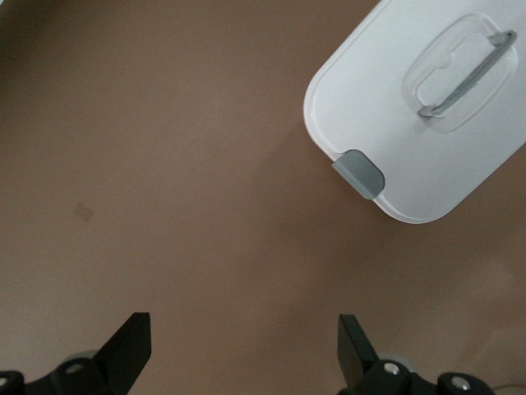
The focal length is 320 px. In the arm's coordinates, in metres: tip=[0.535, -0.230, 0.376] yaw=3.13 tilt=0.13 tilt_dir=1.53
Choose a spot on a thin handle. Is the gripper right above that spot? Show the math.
Thin handle: pixel (503, 40)
Where the gripper would land: (259, 193)
Error right in the image ~ 0.268 m
Error up in the image ~ 0.184 m
Image right, in the arm's axes = (cos(yaw), sin(yaw)) = (cos(3.13), sin(3.13)) = (-1.000, 0.012)
Image up, in the arm's axes = (-sin(yaw), cos(yaw)) = (-0.012, -1.000)
Move = error right * image right + error up * image up = 0.268 * (-1.000, 0.012) + 0.184 * (-0.012, -1.000) = (-0.270, -0.181) m
Target = tip + move = (0.535, -0.230) + (-0.270, -0.181) = (0.265, -0.411) m
Distance to move = sqrt((-0.270)**2 + (-0.181)**2) = 0.325 m
Lined up (within 0.02 m)? 0.325 >= 0.02, so no
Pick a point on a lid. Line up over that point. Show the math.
Lid: pixel (417, 94)
Where the gripper would land: (259, 193)
Error right in the image ~ 0.181 m
Error up in the image ~ 0.132 m
Image right, in the arm's axes = (cos(yaw), sin(yaw)) = (cos(3.13), sin(3.13)) = (-1.000, 0.012)
Image up, in the arm's axes = (-sin(yaw), cos(yaw)) = (-0.012, -1.000)
Move = error right * image right + error up * image up = 0.181 * (-1.000, 0.012) + 0.132 * (-0.012, -1.000) = (-0.183, -0.130) m
Target = tip + move = (0.535, -0.230) + (-0.183, -0.130) = (0.352, -0.360) m
Distance to move = sqrt((-0.183)**2 + (-0.130)**2) = 0.224 m
Lined up before moving (within 0.02 m)? 0.224 >= 0.02, so no
